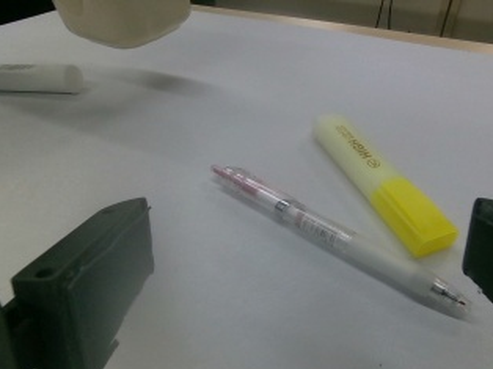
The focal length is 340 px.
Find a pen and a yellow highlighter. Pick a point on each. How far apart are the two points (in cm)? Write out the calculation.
Pen: at (394, 270), depth ≈ 14.9 cm
Yellow highlighter: at (424, 231), depth ≈ 15.7 cm
Offset across the image ≈ 2.3 cm
Depth offset = 15.7 - 14.9 = 0.8 cm
Distance = sqrt(offset across the image^2 + depth offset^2) = sqrt(2.3^2 + 0.8^2) = 2.4 cm
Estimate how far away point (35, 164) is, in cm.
22.8
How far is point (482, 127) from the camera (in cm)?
24.4
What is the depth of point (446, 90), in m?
0.29
